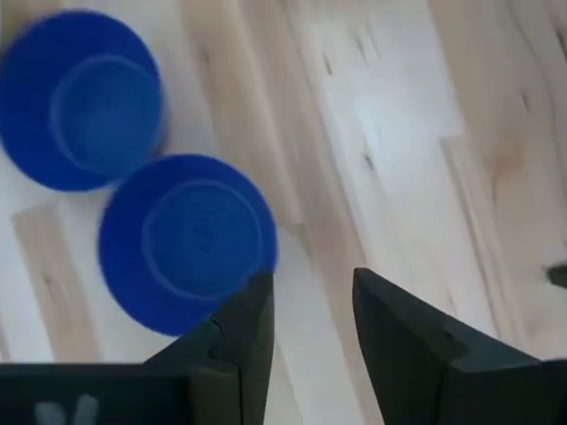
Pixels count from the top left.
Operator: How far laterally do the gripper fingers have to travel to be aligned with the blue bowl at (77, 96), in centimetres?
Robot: left by 16.3 cm
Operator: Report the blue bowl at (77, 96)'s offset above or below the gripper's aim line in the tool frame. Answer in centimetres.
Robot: up by 3.8 cm
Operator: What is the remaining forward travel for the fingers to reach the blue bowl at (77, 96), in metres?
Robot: about 0.208 m
